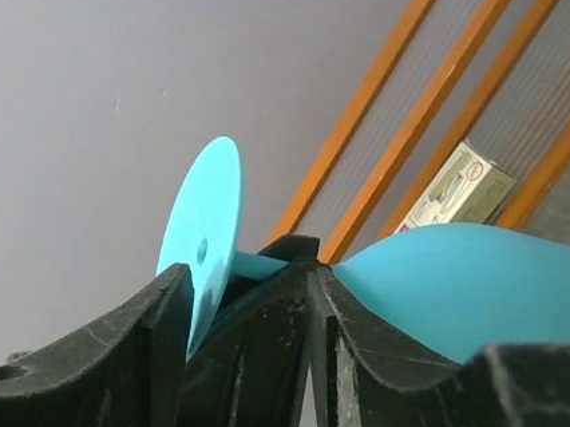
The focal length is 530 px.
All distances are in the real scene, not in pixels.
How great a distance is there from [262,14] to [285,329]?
486mm

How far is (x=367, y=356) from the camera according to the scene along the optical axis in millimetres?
83

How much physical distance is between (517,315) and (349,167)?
273 mm

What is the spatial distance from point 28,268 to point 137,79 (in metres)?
0.241

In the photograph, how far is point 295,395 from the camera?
18.2 centimetres

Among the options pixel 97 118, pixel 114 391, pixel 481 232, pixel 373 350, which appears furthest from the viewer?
pixel 97 118

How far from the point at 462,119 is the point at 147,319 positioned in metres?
0.484

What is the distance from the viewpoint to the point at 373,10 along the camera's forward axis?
0.629 meters

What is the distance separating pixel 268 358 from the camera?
175 millimetres

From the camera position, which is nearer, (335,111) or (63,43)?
(63,43)

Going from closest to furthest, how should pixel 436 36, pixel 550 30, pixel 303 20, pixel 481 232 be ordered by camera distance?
pixel 481 232 → pixel 436 36 → pixel 550 30 → pixel 303 20

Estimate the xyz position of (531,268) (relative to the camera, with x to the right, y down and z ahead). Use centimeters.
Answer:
(9.1, 2.0, 19.6)

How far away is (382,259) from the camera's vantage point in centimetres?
19.3

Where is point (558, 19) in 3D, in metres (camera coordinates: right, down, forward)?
(0.256, -0.182, 0.495)

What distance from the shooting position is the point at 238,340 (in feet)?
0.558

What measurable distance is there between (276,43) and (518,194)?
0.314 metres

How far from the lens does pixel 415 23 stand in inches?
16.44

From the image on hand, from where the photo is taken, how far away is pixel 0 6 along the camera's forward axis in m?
0.496

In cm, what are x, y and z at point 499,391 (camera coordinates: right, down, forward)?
(1.3, 1.1, 3.3)

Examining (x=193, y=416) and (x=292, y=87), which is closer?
(x=193, y=416)

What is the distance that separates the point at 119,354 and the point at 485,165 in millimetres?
411

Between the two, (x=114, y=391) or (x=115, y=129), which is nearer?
(x=114, y=391)

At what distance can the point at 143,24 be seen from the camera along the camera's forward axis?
1.787ft
